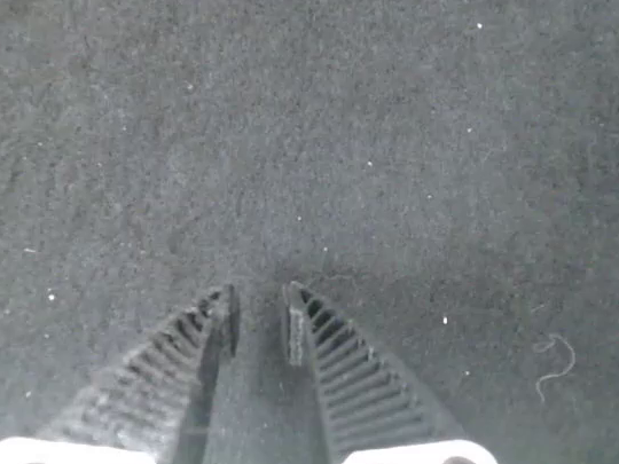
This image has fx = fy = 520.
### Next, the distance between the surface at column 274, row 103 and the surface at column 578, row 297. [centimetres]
9.6 cm.

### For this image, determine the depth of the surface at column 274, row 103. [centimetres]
14.1 cm.

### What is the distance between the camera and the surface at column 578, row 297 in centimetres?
14.2 cm.

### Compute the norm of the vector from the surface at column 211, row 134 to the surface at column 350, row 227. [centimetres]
4.5 cm.

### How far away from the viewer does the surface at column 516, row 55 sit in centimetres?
14.3 cm.

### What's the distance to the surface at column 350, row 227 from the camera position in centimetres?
14.1 cm.

